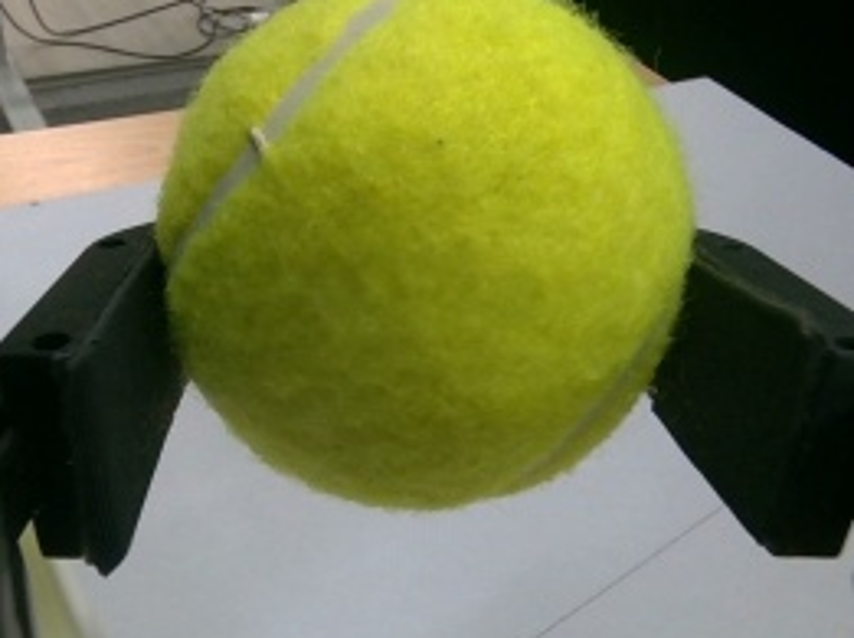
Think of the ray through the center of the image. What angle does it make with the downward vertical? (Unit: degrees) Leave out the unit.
49
